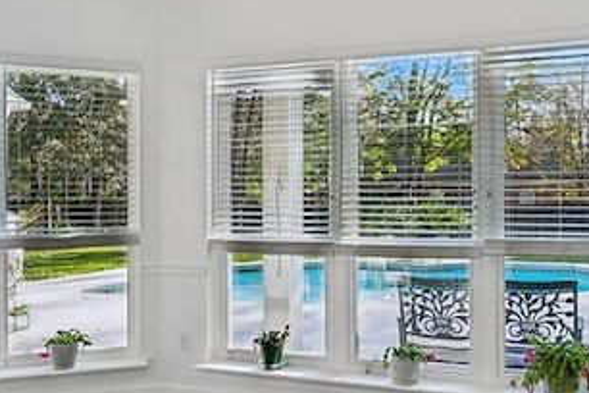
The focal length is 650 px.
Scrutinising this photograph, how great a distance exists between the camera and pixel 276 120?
3.86 m

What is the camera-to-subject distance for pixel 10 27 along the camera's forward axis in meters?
3.87

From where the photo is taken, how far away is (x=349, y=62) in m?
3.65

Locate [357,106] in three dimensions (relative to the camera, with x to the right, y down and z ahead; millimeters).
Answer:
(366, -512, 3666)

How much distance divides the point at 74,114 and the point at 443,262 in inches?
92.5

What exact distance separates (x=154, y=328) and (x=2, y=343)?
2.79 feet

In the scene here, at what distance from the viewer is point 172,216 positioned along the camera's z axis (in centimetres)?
410

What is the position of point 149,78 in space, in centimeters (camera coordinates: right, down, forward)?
(-89, -73, 408)

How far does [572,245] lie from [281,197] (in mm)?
1650

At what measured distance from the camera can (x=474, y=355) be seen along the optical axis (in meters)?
3.40

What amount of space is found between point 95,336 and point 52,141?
1211mm

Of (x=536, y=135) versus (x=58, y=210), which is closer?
(x=536, y=135)

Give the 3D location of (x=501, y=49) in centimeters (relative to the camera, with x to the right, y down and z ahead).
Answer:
(108, -77, 327)

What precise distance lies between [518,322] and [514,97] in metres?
1.18

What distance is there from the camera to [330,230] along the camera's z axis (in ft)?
12.2

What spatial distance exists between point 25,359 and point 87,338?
0.35m

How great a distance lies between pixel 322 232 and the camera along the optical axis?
3747 millimetres

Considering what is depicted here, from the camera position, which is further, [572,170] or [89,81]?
[89,81]

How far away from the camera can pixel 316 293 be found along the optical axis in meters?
3.83

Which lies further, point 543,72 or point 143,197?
point 143,197

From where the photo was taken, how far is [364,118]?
3648mm
